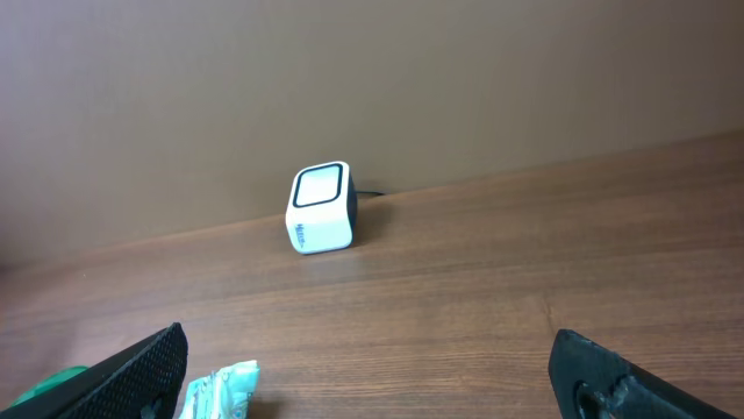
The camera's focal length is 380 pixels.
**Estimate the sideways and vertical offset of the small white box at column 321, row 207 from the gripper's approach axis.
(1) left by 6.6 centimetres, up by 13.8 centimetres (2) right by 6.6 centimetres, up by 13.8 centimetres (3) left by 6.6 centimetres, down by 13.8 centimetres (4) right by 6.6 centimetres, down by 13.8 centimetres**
(3) left by 6.6 centimetres, down by 13.8 centimetres

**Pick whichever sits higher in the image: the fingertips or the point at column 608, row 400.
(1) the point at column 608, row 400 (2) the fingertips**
(2) the fingertips

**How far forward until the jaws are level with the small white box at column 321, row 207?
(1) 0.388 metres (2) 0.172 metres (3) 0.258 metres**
(1) 0.388 metres

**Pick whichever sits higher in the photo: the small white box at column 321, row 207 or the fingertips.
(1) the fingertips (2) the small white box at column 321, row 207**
(2) the small white box at column 321, row 207

